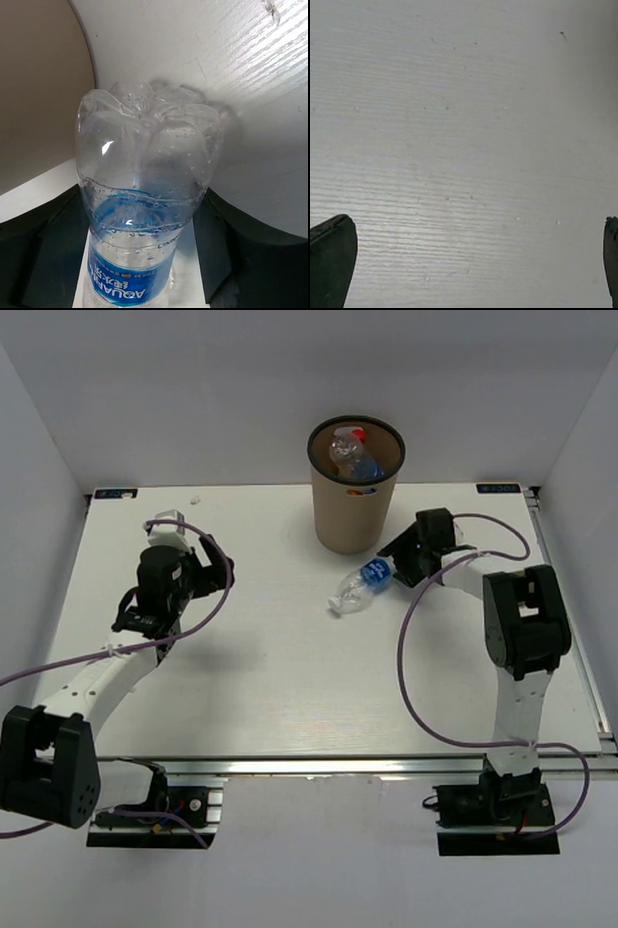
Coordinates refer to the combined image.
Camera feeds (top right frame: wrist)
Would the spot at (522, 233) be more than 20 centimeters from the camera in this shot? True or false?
true
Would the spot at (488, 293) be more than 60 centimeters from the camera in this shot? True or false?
false
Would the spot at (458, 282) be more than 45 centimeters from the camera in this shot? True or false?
false
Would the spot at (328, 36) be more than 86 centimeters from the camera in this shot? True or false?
false
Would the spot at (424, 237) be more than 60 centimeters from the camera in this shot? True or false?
false
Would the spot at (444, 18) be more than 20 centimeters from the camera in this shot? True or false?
true
